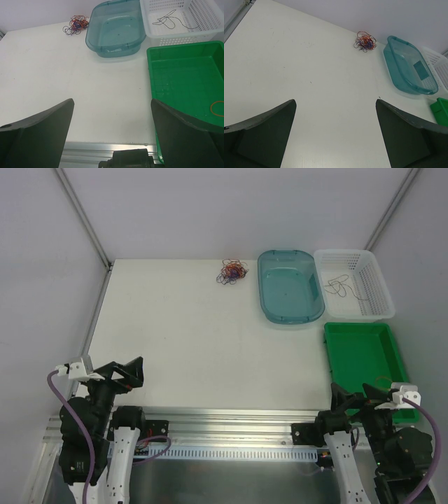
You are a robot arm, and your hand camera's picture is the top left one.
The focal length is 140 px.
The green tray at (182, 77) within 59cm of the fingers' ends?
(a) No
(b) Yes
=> (b)
